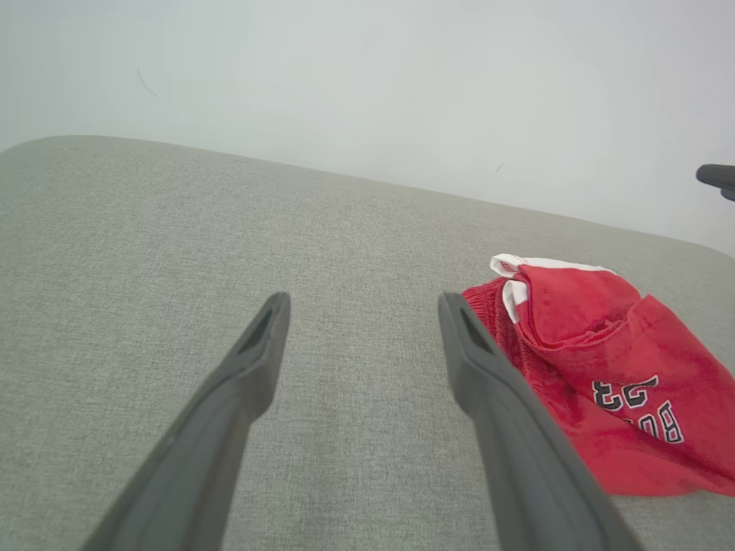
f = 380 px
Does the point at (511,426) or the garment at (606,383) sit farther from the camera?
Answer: garment at (606,383)
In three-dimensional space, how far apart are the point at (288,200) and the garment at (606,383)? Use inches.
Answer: 11.4
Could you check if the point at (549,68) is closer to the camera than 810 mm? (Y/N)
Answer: Y
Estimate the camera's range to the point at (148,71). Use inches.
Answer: 19.7
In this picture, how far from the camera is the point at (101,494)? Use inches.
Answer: 6.3
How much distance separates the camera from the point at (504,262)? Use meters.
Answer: 0.237
